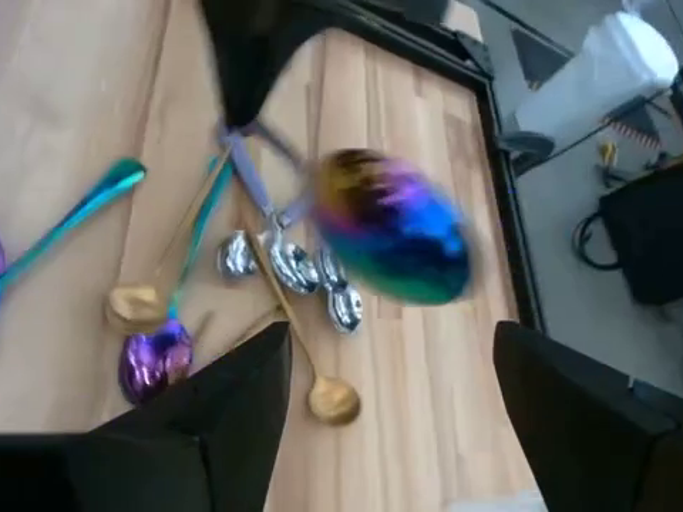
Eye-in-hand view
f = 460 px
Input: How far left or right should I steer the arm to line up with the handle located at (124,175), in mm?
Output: left: 176
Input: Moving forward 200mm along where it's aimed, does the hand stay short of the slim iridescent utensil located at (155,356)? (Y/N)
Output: N.
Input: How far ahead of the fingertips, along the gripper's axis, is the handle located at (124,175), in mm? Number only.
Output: 232
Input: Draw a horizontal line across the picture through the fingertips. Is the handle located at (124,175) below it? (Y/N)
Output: N.
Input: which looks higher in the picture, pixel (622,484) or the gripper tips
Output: The gripper tips.
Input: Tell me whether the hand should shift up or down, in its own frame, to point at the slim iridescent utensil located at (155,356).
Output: down
